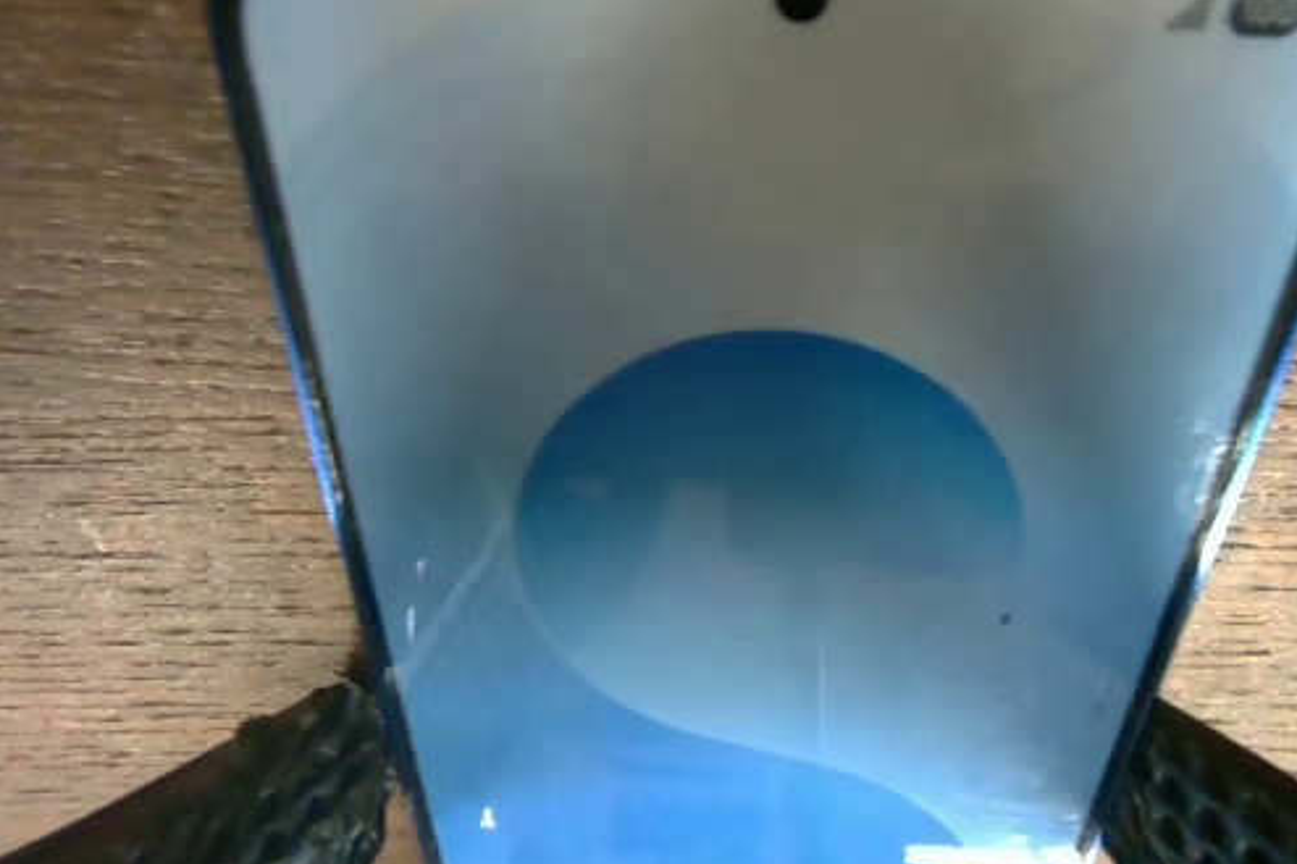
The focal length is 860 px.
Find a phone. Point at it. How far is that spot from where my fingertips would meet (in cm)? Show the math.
Where the fingertips would meet: pixel (746, 729), depth ≈ 9.5 cm
Phone: pixel (796, 256), depth ≈ 6.8 cm
Forward = object depth − fingertip depth = 6.8 − 9.5 = -2.7 cm
Right of the fingertips ≈ 0.4 cm
Down from the fingertips ≈ -4.7 cm
Total distance = √(forward² + right² + down²) = √((-2.7)² + 0.4² + (-4.7)²) = 5.4 cm
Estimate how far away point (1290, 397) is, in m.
0.076
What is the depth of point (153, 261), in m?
0.071
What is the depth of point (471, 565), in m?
0.081
